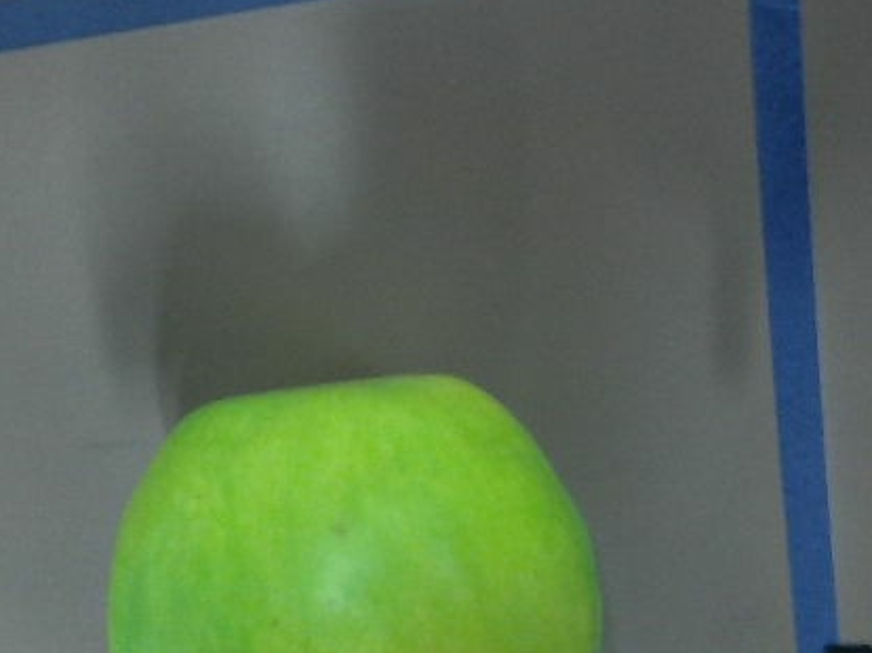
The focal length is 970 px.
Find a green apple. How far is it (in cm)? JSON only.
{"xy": [363, 552], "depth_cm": 15.2}
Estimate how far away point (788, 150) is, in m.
0.18
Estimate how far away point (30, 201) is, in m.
0.18
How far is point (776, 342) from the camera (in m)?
0.20
